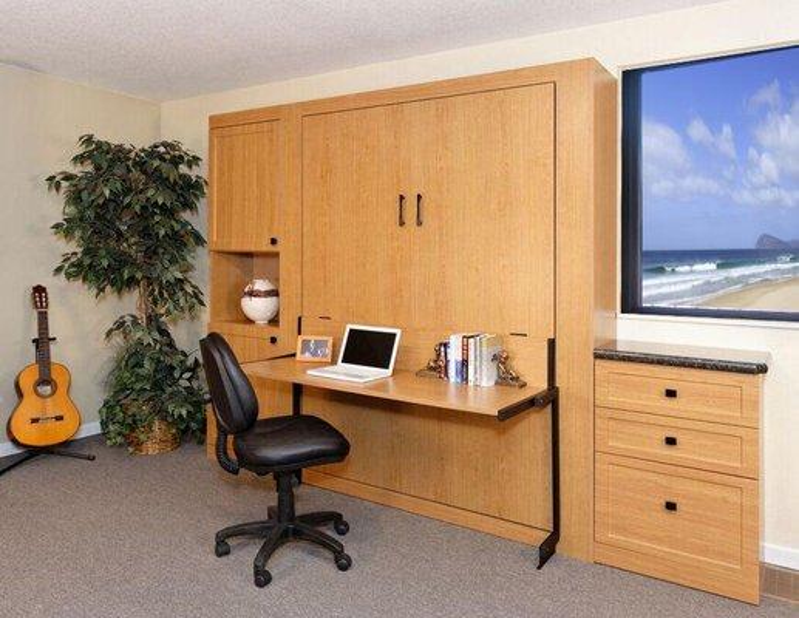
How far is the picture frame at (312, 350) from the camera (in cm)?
351.2
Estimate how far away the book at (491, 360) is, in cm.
290.0
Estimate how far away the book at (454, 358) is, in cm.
298.6
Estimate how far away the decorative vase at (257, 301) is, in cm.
398.8
